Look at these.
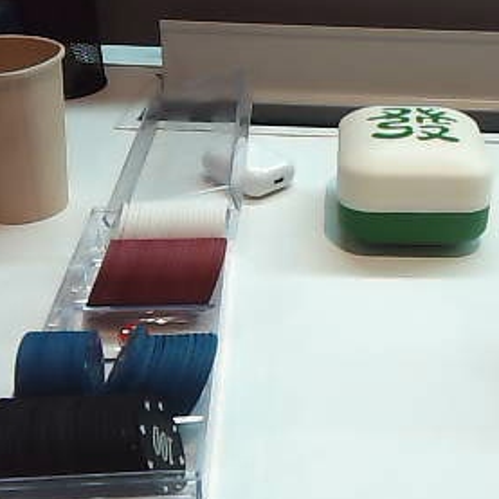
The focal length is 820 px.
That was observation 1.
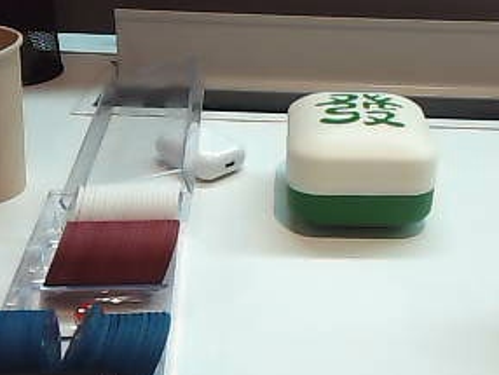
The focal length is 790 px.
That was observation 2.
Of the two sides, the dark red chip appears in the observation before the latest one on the left.
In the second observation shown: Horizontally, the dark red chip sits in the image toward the left.
